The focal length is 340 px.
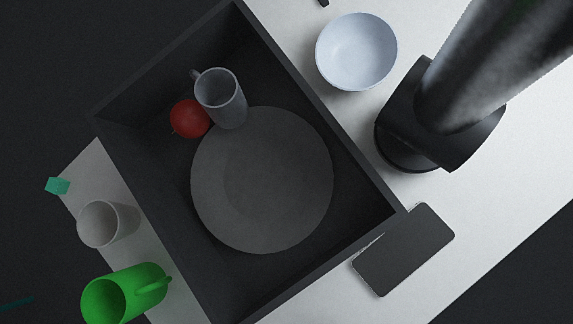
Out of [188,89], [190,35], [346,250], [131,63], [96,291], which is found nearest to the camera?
[346,250]

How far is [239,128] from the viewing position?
1.942 feet

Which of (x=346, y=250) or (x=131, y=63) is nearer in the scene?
(x=346, y=250)

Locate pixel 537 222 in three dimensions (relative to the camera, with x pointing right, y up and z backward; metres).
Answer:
(0.372, -0.090, -0.508)

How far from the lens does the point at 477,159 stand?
0.53 metres

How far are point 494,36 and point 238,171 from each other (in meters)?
0.45

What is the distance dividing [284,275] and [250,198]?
0.457 ft

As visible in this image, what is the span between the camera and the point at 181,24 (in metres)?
1.67

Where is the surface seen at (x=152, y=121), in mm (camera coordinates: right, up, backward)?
(-250, 75, -640)

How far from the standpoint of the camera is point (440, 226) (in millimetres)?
525

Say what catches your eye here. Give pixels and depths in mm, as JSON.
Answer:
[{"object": "cube", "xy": [57, 185], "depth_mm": 640}, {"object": "bowl", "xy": [357, 50], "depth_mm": 577}, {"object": "phone", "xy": [403, 250], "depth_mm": 533}, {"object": "mug", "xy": [111, 300], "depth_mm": 573}]

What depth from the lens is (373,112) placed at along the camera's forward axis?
56.7 centimetres

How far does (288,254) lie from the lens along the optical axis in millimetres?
571

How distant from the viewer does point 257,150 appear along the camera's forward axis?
0.59 m

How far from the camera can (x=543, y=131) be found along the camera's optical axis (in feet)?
1.70

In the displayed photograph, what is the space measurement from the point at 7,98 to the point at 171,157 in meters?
1.78

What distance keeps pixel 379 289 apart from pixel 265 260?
187 millimetres

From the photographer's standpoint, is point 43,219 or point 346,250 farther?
point 43,219
